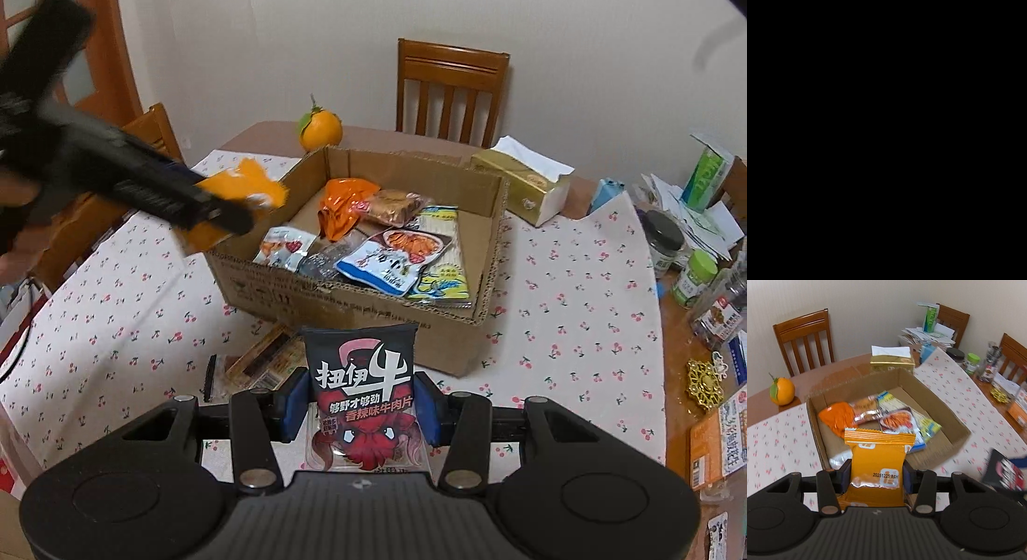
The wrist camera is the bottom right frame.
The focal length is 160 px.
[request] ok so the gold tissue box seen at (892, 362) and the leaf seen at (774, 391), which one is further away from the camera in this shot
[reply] gold tissue box
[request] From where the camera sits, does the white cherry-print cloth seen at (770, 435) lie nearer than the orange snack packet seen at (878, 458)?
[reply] no
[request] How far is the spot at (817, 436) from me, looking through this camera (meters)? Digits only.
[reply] 0.261
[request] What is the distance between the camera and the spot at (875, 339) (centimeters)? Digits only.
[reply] 124.9
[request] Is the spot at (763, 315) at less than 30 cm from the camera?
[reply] no
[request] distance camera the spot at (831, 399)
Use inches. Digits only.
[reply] 14.3
